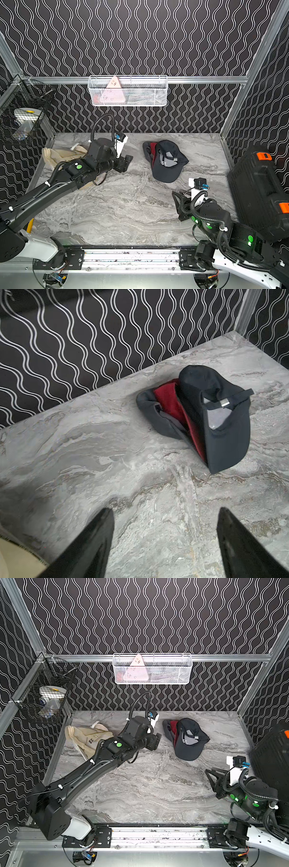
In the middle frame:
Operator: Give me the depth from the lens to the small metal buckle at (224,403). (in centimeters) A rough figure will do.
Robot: 37 centimeters
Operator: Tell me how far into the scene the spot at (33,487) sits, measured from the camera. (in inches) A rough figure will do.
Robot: 16 inches
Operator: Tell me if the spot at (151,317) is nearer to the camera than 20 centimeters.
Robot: no
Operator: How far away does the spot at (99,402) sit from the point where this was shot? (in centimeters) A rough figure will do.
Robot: 49 centimeters
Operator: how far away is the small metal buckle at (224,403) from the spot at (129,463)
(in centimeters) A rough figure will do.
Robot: 27 centimeters
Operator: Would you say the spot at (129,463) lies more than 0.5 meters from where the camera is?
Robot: no
